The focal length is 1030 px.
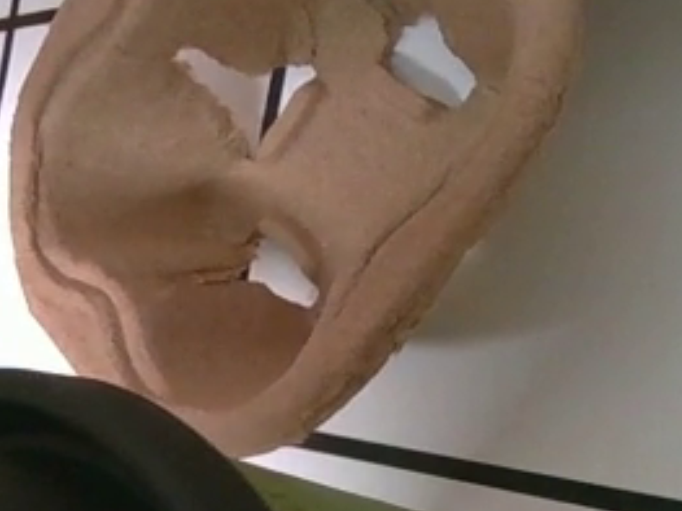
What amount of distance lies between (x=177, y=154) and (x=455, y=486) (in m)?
0.091

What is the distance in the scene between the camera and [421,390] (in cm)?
19.5

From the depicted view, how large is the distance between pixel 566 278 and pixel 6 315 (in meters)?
0.150

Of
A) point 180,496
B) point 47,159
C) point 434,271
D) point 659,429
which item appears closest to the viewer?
point 180,496

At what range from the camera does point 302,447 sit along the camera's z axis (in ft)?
0.675

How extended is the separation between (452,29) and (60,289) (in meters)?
0.085

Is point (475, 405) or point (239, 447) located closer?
point (239, 447)

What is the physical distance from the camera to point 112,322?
183mm

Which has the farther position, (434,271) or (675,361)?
(675,361)

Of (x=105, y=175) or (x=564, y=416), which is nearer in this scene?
(x=564, y=416)

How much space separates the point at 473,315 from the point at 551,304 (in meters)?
0.014

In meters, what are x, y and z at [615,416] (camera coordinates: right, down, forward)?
(0.044, 0.027, 0.176)

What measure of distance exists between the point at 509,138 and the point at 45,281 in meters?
0.094

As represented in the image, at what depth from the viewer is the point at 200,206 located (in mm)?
227

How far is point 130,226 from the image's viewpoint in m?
0.213

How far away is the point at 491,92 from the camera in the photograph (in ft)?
0.653

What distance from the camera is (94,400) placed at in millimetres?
89

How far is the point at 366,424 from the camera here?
199 millimetres

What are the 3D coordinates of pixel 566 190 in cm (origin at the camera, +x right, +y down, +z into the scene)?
(3.8, -1.1, 19.0)

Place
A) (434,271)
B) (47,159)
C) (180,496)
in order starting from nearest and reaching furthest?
(180,496) → (434,271) → (47,159)

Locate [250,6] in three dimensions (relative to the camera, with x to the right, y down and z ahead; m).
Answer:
(-0.019, -0.049, 0.213)

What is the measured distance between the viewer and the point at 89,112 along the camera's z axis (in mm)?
209
